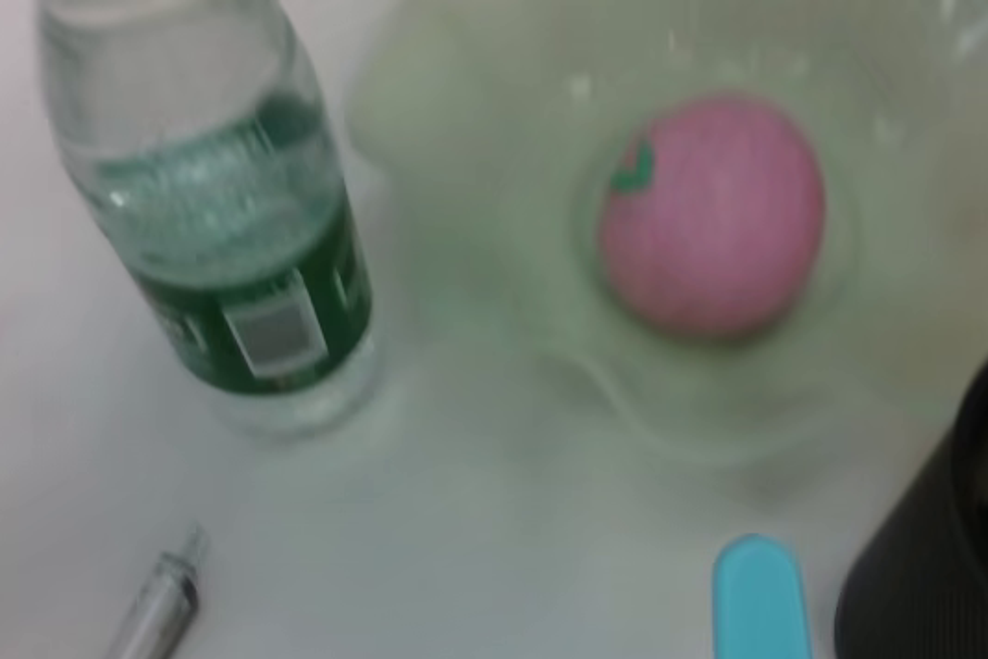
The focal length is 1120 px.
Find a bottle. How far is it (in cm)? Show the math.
Pixel: (235, 223)
Opposite edges: (105, 237), (340, 170)
Apparent span = √((340 − 105)² + (237 − 170)²) = 244 px
Real span ≈ 5.6 cm
Depth = focal length × real span ÷ apparent span = 1120 × 5.6 ÷ 244 = 25.7 cm
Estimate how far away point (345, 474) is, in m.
0.331
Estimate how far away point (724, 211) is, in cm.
30.0
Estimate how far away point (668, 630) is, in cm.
30.6
